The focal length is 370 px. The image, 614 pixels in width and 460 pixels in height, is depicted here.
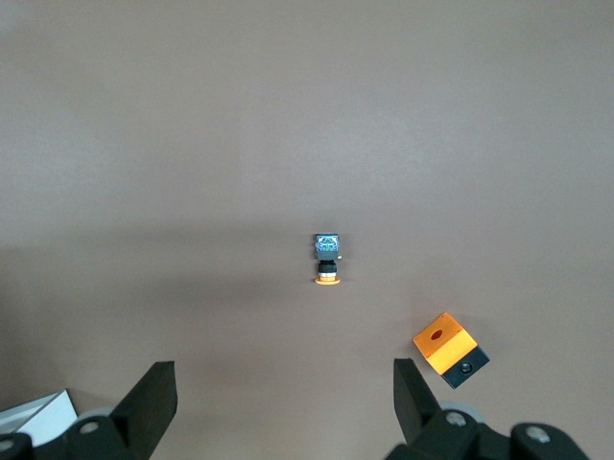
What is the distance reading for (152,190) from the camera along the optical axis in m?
0.58

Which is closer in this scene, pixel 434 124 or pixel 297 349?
pixel 434 124

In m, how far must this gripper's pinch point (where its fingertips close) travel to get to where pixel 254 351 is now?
0.48

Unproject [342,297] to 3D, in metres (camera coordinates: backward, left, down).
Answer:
(-0.600, -0.053, 0.107)

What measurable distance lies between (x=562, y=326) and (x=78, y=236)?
31.48 inches

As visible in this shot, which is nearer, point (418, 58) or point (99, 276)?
point (418, 58)

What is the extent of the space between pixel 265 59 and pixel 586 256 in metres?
0.59

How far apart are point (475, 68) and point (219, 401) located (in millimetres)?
670

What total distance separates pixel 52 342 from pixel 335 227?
50.7 cm

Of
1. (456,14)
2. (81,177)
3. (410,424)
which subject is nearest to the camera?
(410,424)

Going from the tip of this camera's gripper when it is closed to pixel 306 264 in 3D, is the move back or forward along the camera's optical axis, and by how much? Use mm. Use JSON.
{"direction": "forward", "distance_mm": 430}

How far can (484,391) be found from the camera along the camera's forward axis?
2.031ft

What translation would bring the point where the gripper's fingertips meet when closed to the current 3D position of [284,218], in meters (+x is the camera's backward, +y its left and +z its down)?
(-0.421, 0.028, -0.079)

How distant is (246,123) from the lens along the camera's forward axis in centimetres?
56.5

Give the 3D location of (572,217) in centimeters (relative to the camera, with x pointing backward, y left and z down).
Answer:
(-58.0, -41.4, -2.3)

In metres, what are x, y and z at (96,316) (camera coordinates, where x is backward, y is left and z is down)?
(-0.606, 0.350, 0.140)

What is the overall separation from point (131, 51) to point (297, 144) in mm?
285

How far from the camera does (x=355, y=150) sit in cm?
57.0

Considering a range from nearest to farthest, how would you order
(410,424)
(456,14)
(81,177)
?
(410,424), (456,14), (81,177)

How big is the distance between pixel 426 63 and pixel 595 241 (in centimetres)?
38.9

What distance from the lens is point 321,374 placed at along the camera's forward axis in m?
0.62

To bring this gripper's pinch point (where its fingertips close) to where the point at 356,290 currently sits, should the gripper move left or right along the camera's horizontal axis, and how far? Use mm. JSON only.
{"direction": "right", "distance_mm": 86}

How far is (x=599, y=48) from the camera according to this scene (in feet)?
1.79

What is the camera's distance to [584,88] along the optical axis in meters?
0.56

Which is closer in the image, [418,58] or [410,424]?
[410,424]

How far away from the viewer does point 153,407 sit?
12.9cm

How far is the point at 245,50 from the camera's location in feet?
1.81
